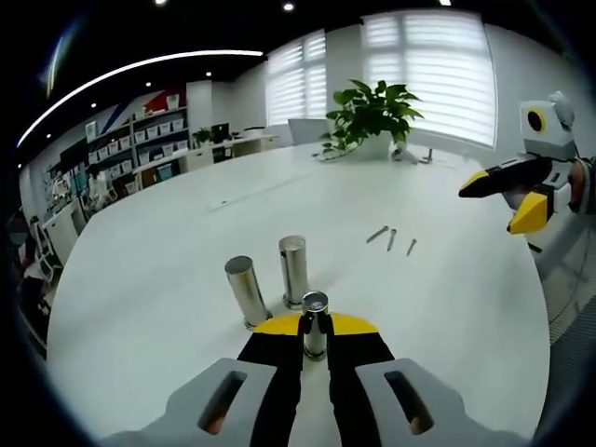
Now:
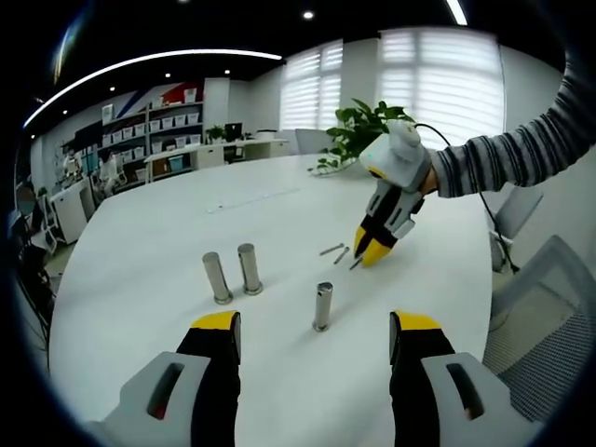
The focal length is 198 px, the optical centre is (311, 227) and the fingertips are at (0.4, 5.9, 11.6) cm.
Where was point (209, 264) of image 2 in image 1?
[236, 275]
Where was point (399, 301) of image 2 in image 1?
[468, 284]
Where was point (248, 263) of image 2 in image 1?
[294, 264]
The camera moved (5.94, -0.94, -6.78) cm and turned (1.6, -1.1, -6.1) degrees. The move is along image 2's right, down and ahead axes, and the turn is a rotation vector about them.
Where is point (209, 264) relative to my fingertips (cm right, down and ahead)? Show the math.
Same point in image 1: (236, 275)
Lens distortion: too large to triangulate
Depth ~ 18.5 cm
Right of the camera ~ -10.7 cm
Down from the camera ~ 3.8 cm
From the fingertips = (right, down, depth) - fingertips = (-10.7, 3.8, 18.5) - (0.4, 5.9, 11.6) = (-11.1, -2.1, 6.9) cm
If I closed now, would that point be between the fingertips? no
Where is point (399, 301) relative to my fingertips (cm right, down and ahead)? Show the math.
Same point in image 1: (468, 284)
Lens distortion: too large to triangulate
Depth ~ 23.0 cm
Right of the camera ~ 11.6 cm
Down from the camera ~ 9.7 cm
From the fingertips = (right, down, depth) - fingertips = (11.6, 9.7, 23.0) - (0.4, 5.9, 11.6) = (11.2, 3.8, 11.4) cm
If I closed now, would that point be between the fingertips? no
